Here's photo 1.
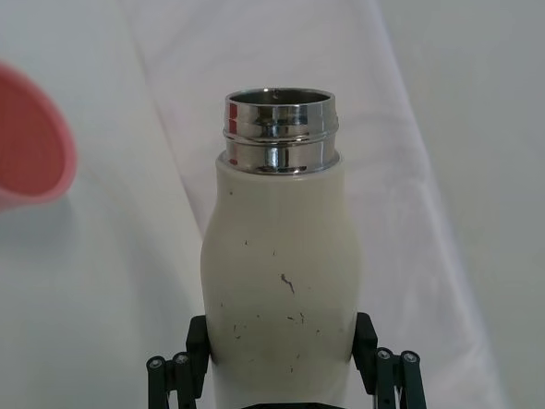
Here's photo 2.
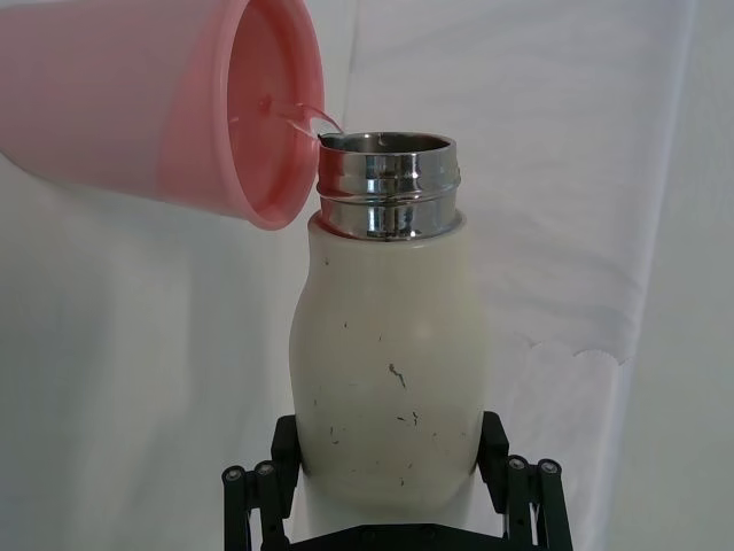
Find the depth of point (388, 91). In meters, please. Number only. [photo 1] 0.412
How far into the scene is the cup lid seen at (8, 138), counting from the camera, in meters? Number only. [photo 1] 0.188
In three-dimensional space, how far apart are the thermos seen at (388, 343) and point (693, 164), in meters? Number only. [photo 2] 0.415
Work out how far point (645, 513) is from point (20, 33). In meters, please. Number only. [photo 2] 0.557
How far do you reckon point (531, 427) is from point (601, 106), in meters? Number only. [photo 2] 0.292
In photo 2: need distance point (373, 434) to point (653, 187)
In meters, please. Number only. 0.372
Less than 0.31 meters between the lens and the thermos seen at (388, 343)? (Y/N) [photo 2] Y
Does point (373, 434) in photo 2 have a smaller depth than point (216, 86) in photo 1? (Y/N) Y
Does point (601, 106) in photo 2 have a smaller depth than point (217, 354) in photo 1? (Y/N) N
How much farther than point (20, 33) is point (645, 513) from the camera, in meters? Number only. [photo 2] 0.317
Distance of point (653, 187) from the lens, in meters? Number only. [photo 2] 0.386
